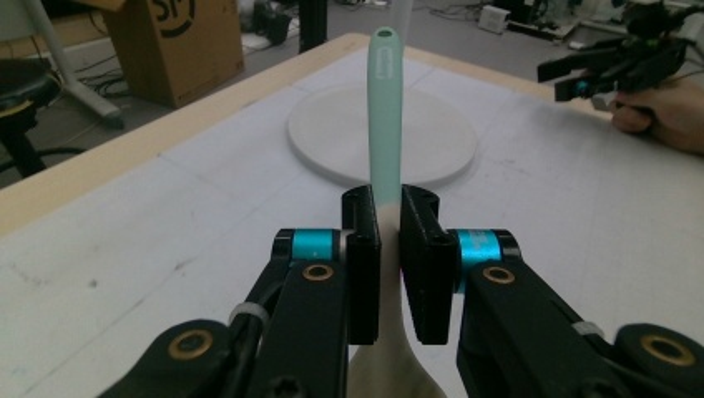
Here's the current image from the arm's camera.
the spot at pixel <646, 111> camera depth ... 421 millimetres
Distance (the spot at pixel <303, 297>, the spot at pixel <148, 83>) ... 1844 millimetres
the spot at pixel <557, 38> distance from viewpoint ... 2624 millimetres
